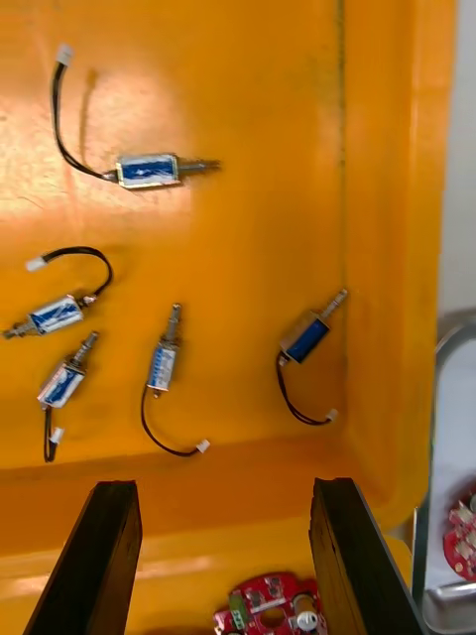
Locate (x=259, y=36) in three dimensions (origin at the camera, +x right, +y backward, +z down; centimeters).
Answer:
(1.6, -19.9, -14.0)

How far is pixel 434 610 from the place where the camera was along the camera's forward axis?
299mm

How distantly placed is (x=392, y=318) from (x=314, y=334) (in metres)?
0.052

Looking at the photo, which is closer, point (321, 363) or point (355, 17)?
point (355, 17)

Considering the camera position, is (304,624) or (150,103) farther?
(304,624)

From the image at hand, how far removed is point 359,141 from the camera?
0.655 ft

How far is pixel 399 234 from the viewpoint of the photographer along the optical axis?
0.562ft

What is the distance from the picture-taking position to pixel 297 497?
21.8cm

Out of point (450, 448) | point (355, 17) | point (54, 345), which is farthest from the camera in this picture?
point (450, 448)

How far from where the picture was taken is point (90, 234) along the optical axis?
22.0cm

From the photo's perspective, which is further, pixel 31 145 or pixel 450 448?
pixel 450 448

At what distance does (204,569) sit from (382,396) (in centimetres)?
13.4

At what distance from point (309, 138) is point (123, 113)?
10.1 centimetres

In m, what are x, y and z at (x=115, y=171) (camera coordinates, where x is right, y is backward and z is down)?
(-0.060, -0.207, -0.073)

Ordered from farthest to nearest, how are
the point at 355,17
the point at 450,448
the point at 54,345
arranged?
1. the point at 450,448
2. the point at 54,345
3. the point at 355,17

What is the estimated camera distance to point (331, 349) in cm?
24.9

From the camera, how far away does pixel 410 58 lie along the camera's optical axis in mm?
149

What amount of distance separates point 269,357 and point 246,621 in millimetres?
218

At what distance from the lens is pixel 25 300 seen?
22.7 cm

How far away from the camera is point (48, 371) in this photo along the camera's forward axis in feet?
0.789

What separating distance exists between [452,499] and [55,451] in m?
0.284

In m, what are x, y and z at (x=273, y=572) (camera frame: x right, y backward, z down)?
(0.035, -0.298, 0.205)

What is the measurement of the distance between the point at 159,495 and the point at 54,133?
21.1 cm
